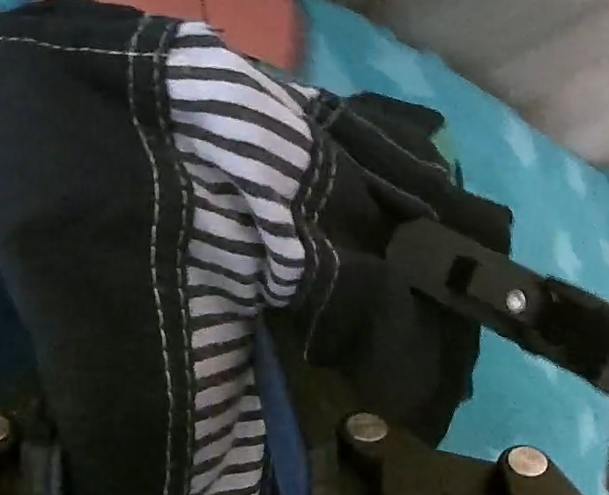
Figure out the depth difference between the surface at (418, 274) and the closer surface at (277, 107)
=> about 3 centimeters
Is the surface at (261, 249) at a shallower depth than the surface at (390, 317)? Answer yes or no.
=> yes
Is the surface at (345, 58) less than 20 centimeters from the camera? Answer yes or no.
=> no
What's the depth of the surface at (316, 304) in this frame?
=> about 12 centimeters
From where this photo was taken, how far away is the surface at (191, 468)?
=> about 9 centimeters
If you stretched a string from the surface at (418, 274) straight to the surface at (191, 468), how long would it be?
=> about 7 centimeters
I'm wondering how far the surface at (390, 317) is from the surface at (316, 304).
=> about 2 centimeters
